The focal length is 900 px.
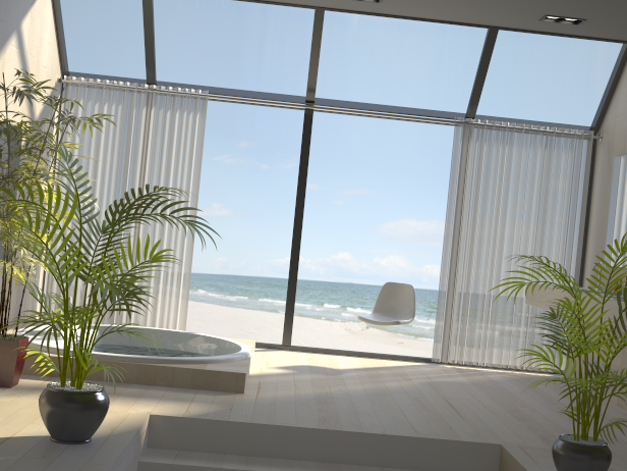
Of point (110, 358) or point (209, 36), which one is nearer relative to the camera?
point (110, 358)

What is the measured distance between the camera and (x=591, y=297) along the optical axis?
3.75m

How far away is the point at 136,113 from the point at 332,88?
1076 centimetres

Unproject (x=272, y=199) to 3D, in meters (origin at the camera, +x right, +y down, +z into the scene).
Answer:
(-0.81, -0.72, 17.89)

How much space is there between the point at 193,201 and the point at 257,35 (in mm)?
10910

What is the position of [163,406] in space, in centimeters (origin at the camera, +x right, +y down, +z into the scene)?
(-81, 92, 488)

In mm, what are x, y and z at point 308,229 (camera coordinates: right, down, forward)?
(-89, -111, 17937)

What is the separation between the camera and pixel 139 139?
749 cm

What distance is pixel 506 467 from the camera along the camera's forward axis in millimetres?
4546

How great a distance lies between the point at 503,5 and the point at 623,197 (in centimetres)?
176

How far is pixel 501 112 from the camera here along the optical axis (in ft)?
57.8

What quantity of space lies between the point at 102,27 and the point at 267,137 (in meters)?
3.70

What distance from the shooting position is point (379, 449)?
4.67 metres

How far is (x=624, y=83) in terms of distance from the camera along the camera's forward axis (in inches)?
283

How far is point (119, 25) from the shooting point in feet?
55.8

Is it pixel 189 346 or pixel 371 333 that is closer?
pixel 189 346

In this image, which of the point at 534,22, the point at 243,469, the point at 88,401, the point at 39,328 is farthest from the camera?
the point at 534,22

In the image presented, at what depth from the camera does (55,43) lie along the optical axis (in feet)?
23.8

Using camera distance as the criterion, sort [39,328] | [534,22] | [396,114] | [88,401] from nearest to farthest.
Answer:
[88,401] < [39,328] < [534,22] < [396,114]

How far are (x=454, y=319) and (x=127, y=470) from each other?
409 centimetres

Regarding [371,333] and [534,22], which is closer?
[534,22]

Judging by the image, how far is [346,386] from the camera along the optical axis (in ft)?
19.9

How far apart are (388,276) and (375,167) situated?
2.18 metres
